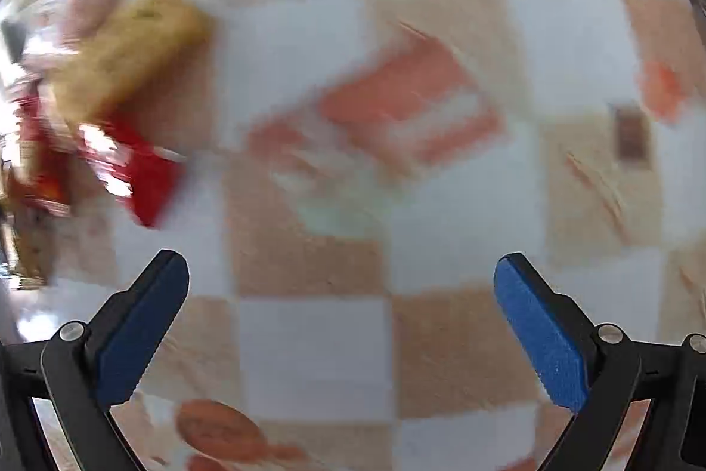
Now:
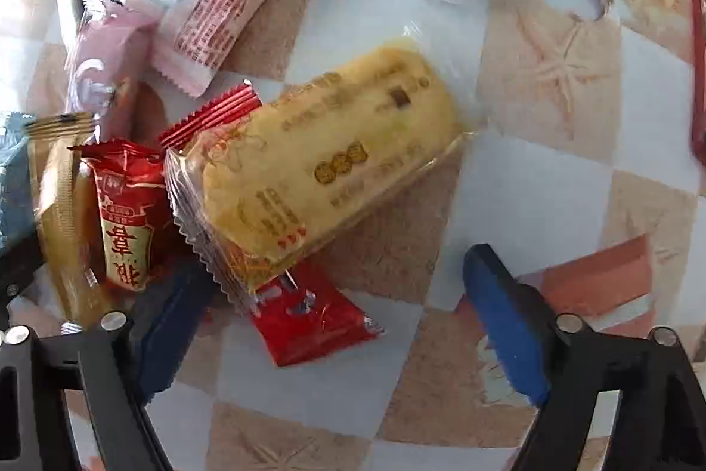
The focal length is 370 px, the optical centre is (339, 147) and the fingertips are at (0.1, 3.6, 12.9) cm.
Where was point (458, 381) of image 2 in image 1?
[274, 203]
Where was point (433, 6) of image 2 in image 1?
out of view
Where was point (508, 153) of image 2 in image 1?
[254, 18]
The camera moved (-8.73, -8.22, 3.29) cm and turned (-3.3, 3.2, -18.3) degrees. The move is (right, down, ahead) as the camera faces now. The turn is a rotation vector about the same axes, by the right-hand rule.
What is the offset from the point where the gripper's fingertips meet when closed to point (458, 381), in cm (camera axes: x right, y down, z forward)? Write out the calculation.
Same point in image 1: (274, 203)
Lens distortion: too large to triangulate
Estimated depth: about 11.9 cm
Right of the camera: about 4.7 cm
Down from the camera: about 9.2 cm
Offset = (right, down, depth) - fingertips = (4.7, 9.2, 11.9) - (0.1, 3.6, 12.9) = (4.6, 5.6, -1.0) cm
Between the fingers? no
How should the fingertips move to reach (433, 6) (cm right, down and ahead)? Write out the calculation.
Same point in image 1: out of view, so can't triangulate
Estimated depth: about 12.7 cm
Right of the camera: about 3.5 cm
Down from the camera: about -5.3 cm
Offset = (right, down, depth) - fingertips = (3.5, -5.3, 12.7) - (0.1, 3.6, 12.9) = (3.4, -8.9, -0.2) cm
Between the fingers? no
